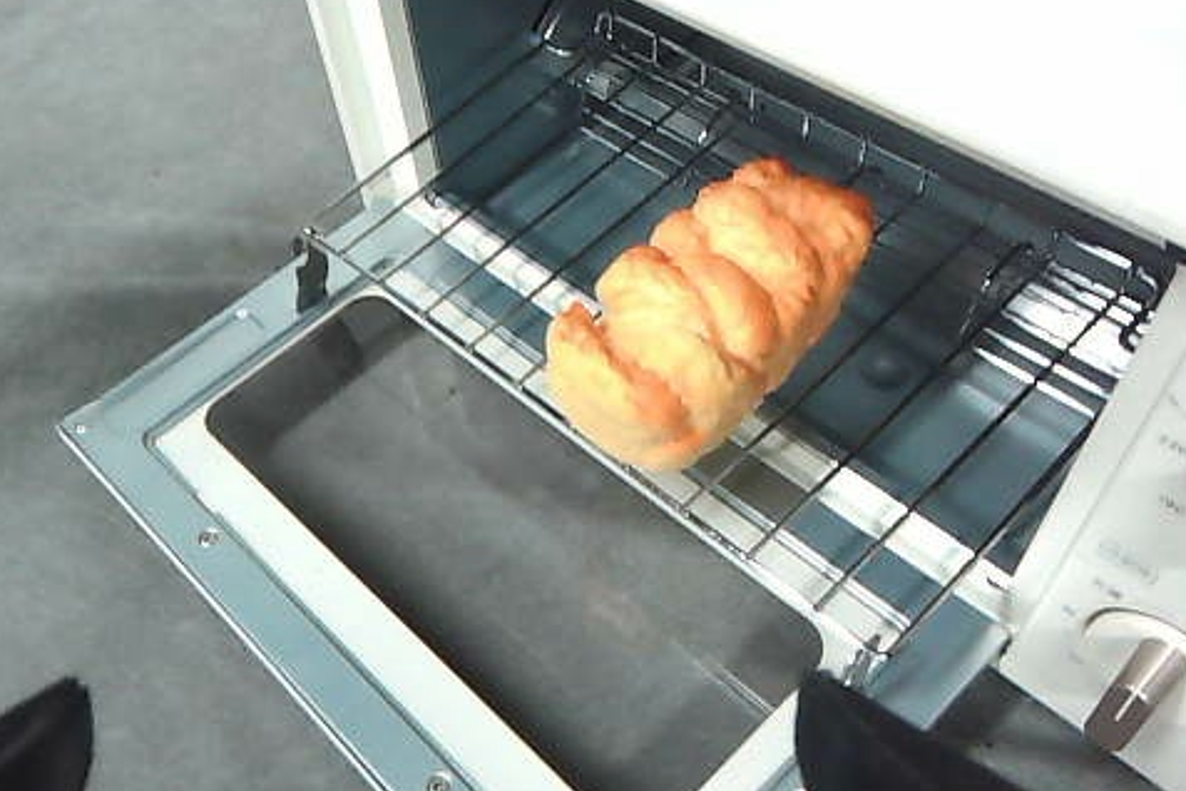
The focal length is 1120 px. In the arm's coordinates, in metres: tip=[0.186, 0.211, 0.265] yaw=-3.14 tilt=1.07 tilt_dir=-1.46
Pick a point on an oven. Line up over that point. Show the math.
Oven: pixel (553, 642)
Going straight down, the gripper lands: below the image
Gap right in the image ≈ -0.006 m
Gap up in the image ≈ 0.143 m
Image right, in the arm's axes = (cos(yaw), sin(yaw)) = (cos(-3.14), sin(-3.14)) = (-1.000, -0.002)
Image up, in the arm's axes = (-sin(yaw), cos(yaw)) = (0.002, -1.000)
Move = gap right · image right + gap up · image up = -0.006 · (-1.000, -0.002) + 0.143 · (0.002, -1.000) = (0.006, -0.143) m
Goal = tip + move = (0.186, 0.211) + (0.006, -0.143) = (0.192, 0.068) m
Length of the move = √(0.006² + (-0.143)²) = 0.143 m
Lined up to begin with (within 0.02 m)? 0.143 ≥ 0.02, so no
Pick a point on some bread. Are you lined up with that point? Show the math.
Bread: pixel (717, 307)
Going straight down, the gripper lands: below the image
Gap right in the image ≈ 0.055 m
Gap up in the image ≈ 0.182 m
Image right, in the arm's axes = (cos(yaw), sin(yaw)) = (cos(-3.14), sin(-3.14)) = (-1.000, -0.002)
Image up, in the arm's axes = (-sin(yaw), cos(yaw)) = (0.002, -1.000)
Move = gap right · image right + gap up · image up = 0.055 · (-1.000, -0.002) + 0.182 · (0.002, -1.000) = (-0.055, -0.182) m
Goal = tip + move = (0.186, 0.211) + (-0.055, -0.182) = (0.131, 0.029) m
Length of the move = √((-0.055)² + (-0.182)²) = 0.190 m
Lined up (within 0.02 m)? 0.190 ≥ 0.02, so no
